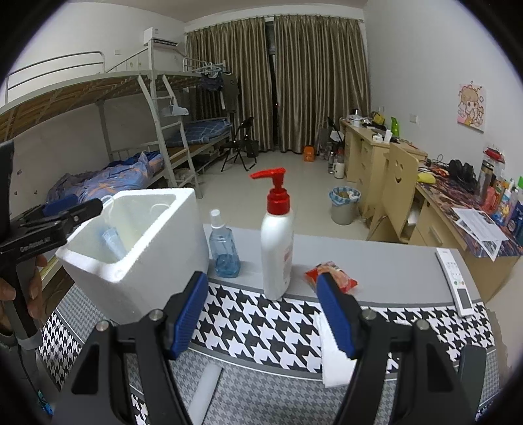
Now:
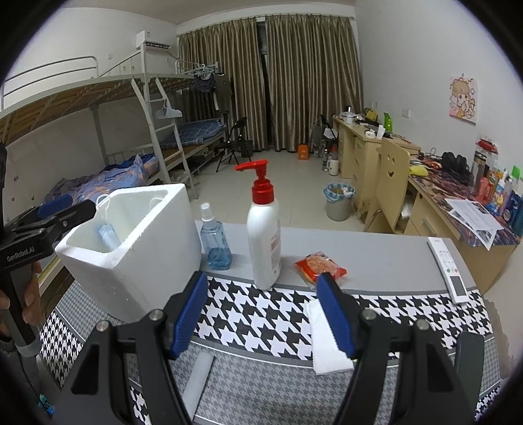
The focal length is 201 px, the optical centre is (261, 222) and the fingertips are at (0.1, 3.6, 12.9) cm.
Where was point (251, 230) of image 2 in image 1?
[265, 241]
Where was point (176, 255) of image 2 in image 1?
[184, 263]
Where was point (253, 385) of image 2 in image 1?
[261, 397]
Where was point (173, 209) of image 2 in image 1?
[181, 215]
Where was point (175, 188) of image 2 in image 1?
[184, 193]
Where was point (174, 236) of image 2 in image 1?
[182, 243]
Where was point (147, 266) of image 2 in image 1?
[154, 276]
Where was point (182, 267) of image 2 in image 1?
[189, 275]
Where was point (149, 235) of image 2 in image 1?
[156, 244]
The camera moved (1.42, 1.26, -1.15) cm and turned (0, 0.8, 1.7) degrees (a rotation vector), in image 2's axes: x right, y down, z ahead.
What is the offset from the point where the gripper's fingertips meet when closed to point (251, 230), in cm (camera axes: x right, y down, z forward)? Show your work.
Match in image 1: (265, 241)
Lens distortion: small
Corrected for the turn = (265, 241) rotated by (0, -0.8, -1.7) degrees = (263, 241)
Disparity in x = 263 - 251 = 12 px
Pixels from centre = 263 - 261 = 2 px
Depth = (focal length * move right - pixels from centre * move ahead) / disparity = (201 * 1.42 - 2 * (-1.15)) / 12 = (285.42 - (-2.3)) / 12 = 287.72 / 12 = 24.0 cm
Right of the camera = (x - centre x) * depth / focal length = (251 - 261) * 24.0 / 201 = -1.2 cm
Down from the camera = (y - centre y) * depth / focal length = (230 - 222) * 24.0 / 201 = 1.0 cm
Offset = (right, down, depth) - fingertips = (-1.2, 1.0, 24.0) - (0.1, 3.6, 12.9) = (-1.3, -2.6, 11.1) cm
Between the fingers? no
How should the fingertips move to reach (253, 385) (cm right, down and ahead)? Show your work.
Match in image 1: (261, 397)
Lens distortion: too large to triangulate
Depth ~ 18.6 cm
Right of the camera ~ -1.0 cm
Down from the camera ~ 20.0 cm
Offset = (right, down, depth) - fingertips = (-1.0, 20.0, 18.6) - (0.1, 3.6, 12.9) = (-1.1, 16.4, 5.7) cm
Between the fingers? no
